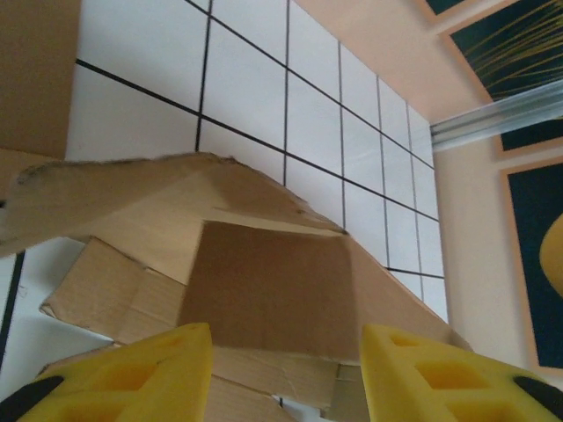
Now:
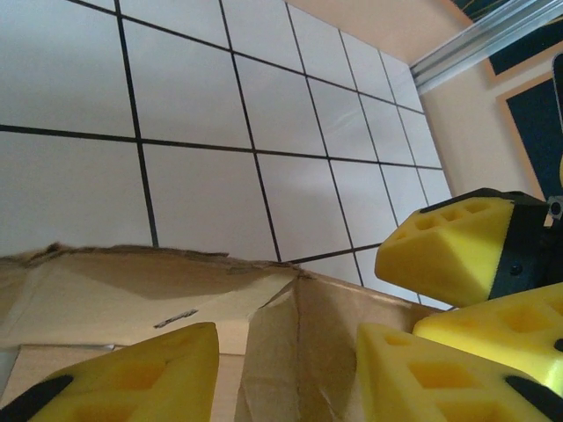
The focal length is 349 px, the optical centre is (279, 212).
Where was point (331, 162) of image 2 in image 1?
[344, 182]
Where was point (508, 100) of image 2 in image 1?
[509, 175]
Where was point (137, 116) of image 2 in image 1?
[203, 96]
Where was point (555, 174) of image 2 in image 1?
[537, 249]
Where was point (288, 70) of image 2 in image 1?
[326, 96]
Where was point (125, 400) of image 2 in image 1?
on the gripper
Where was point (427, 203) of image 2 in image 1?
[417, 244]
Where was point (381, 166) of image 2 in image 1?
[385, 200]
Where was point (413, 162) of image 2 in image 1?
[414, 206]
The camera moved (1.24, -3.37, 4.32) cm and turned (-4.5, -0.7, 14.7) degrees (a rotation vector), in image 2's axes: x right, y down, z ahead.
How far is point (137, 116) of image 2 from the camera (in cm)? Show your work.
In image 1: (203, 96)
Lens distortion: small
Corrected for the turn = (203, 96) rotated by (4.5, 0.7, -14.7) degrees = (174, 89)
Parallax in x = 174 - 137 = 37 px
Pixels from centre = 174 - 279 = -105 px
Depth = (focal length * move right - pixels from centre * move ahead) / parallax = (349 * 1.24 - (-105) * 4.32) / 37 = (432.76 - (-453.6)) / 37 = 886.36 / 37 = 24.0 cm
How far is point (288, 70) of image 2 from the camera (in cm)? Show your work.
In image 1: (326, 96)
Lens distortion: small
Corrected for the turn = (326, 96) rotated by (4.5, 0.7, -14.7) degrees = (296, 56)
Parallax in y = 56 - 70 = -14 px
Pixels from centre = 56 - 212 = -156 px
Depth = (focal length * move down - pixels from centre * move ahead) / parallax = (349 * (-3.37) - (-156) * 4.32) / (-14) = (-1176.13 - (-673.92)) / (-14) = -502.21 / (-14) = 35.9 cm
